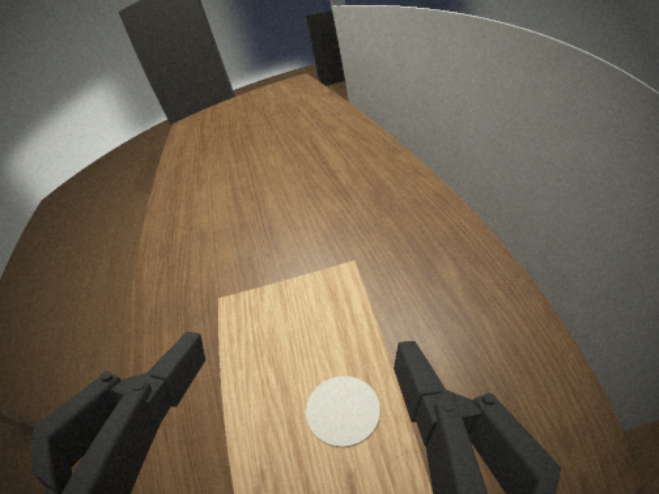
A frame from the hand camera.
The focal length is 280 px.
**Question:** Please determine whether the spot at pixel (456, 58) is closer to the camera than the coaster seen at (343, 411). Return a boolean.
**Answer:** false

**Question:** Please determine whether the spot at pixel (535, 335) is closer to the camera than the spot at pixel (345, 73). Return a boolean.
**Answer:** true

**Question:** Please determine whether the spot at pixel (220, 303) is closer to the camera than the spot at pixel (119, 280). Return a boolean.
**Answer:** true

